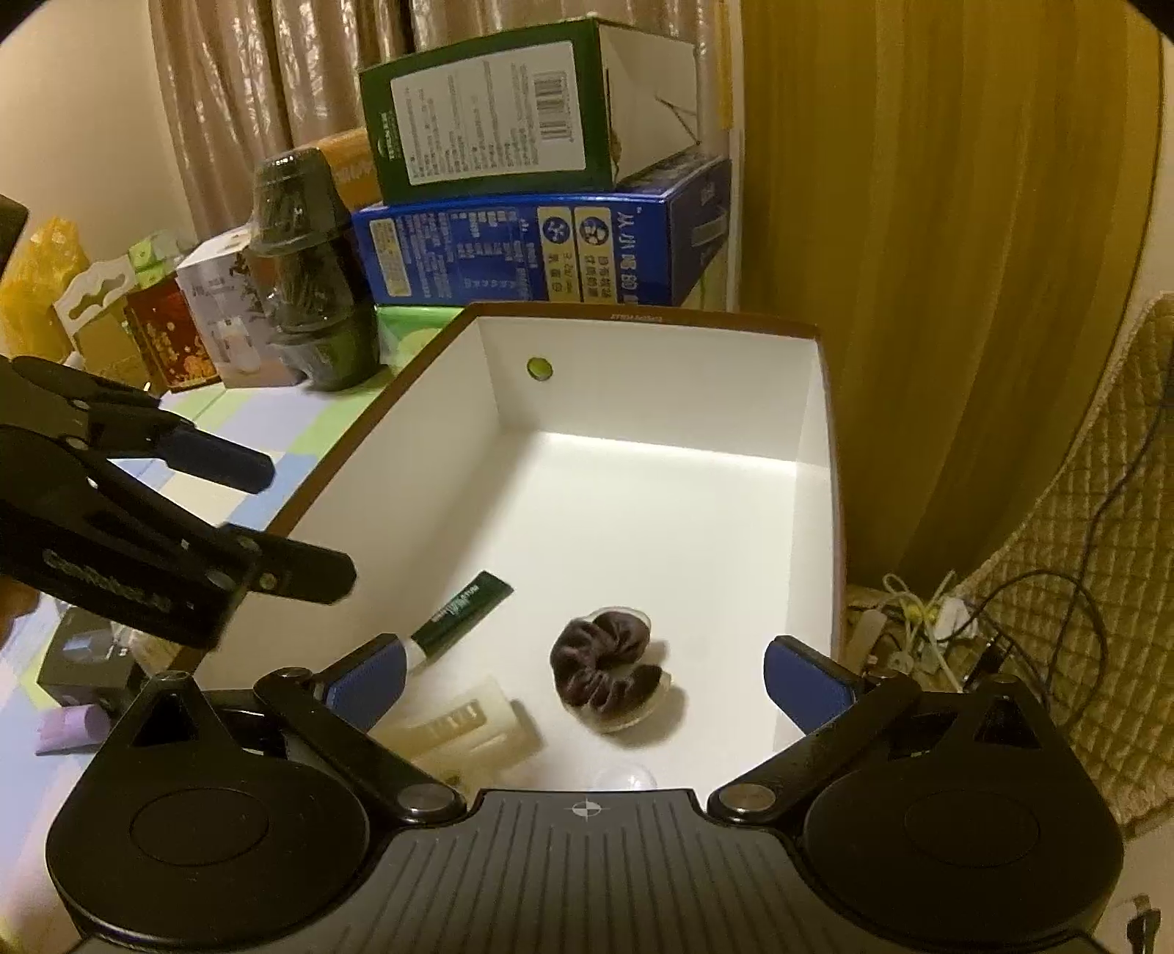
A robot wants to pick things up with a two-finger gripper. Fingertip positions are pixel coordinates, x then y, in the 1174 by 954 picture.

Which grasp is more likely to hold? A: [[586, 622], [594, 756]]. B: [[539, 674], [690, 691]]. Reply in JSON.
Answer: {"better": "B", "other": "blocked"}

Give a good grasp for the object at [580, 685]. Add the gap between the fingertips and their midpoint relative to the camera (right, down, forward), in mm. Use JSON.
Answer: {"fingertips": [[539, 692], [687, 673]], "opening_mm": 79, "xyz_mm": [15, 92, 278]}

